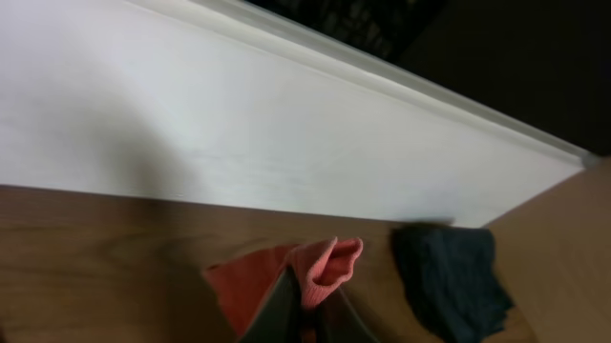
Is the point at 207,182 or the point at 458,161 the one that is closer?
the point at 207,182

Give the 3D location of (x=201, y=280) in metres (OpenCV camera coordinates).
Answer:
(-0.180, 0.185, 0.523)

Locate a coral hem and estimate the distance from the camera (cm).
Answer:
(328,262), 9.1 cm

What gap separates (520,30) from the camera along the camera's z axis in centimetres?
59.9

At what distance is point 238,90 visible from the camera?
41.1 centimetres

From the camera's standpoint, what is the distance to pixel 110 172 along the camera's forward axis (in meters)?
0.49

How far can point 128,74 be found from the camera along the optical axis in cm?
36.4

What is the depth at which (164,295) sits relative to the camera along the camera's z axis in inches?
18.96

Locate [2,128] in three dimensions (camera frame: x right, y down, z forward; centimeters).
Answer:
(-38.7, -5.5, 38.9)

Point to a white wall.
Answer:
(267, 124)

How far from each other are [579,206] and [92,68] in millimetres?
1113

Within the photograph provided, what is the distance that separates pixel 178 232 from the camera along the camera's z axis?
55.2cm

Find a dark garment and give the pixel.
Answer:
(449, 280)

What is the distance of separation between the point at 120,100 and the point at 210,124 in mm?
115

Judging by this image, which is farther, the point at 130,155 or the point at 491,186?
the point at 491,186

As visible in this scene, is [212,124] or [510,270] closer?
[212,124]

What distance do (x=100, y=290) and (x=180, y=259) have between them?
0.391 ft

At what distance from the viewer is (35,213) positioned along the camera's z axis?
18.21 inches

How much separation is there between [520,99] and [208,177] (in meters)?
0.65

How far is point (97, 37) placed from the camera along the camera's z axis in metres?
0.32
